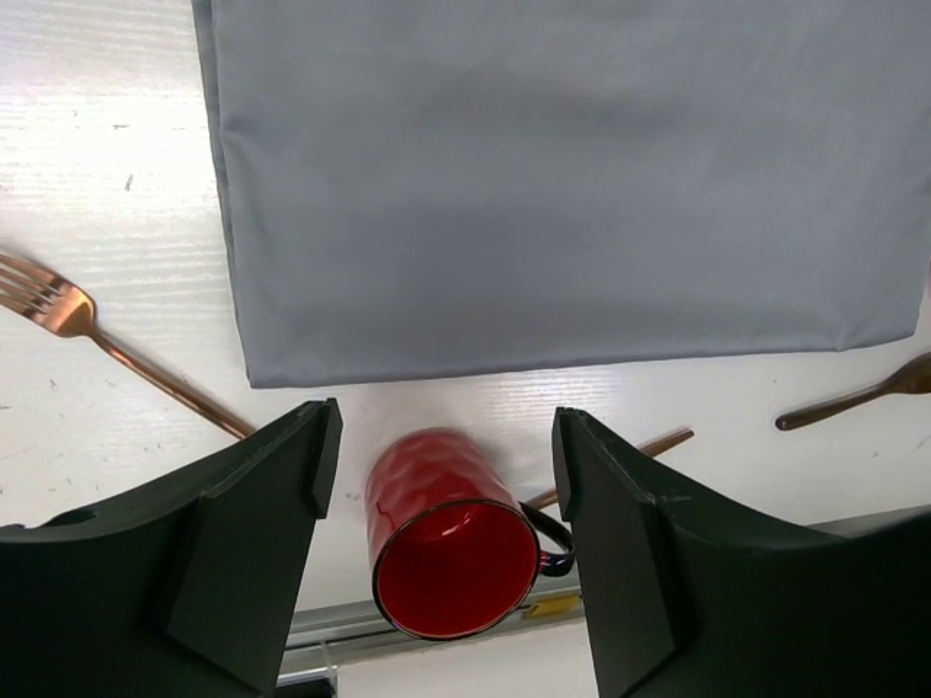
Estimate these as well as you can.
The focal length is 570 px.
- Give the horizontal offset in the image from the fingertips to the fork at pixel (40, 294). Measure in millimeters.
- Close to 201 mm to the left.
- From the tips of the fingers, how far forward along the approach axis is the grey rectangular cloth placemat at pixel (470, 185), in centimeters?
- Approximately 18.5 cm.
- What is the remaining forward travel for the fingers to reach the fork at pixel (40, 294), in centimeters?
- Approx. 11.2 cm.
